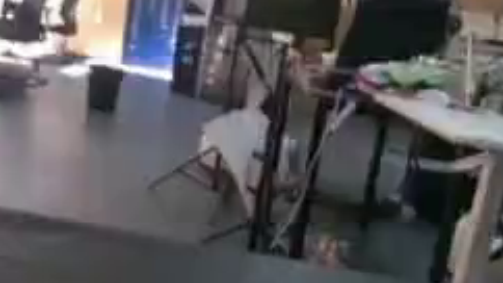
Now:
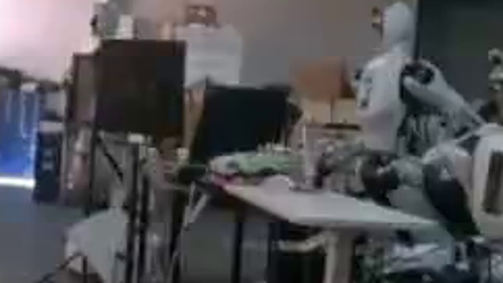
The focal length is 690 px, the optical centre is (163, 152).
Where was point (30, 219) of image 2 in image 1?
[167, 110]
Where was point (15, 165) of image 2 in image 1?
[155, 56]
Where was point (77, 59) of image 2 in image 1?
out of view
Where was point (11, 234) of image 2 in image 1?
[147, 122]
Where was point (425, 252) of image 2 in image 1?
out of view
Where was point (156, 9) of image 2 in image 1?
out of view
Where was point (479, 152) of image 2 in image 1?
out of view
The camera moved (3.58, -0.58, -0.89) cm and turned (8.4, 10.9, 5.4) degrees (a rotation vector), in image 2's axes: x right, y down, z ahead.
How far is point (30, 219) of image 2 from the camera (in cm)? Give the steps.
Match in image 1: (167, 110)
Lens distortion: small
Corrected for the turn = (167, 110) rotated by (-8.4, -10.9, -5.4) degrees = (35, 218)
Shift in x = 35 - 30 = 5 px, too small to triangulate
Depth by eye ~ 569.3 cm
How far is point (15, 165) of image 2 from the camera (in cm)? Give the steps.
Match in image 1: (155, 56)
Lens distortion: small
Corrected for the turn = (155, 56) rotated by (-8.4, -10.9, -5.4) degrees = (18, 164)
Shift in x = 18 - 15 = 3 px, too small to triangulate
Depth by eye ~ 717.5 cm
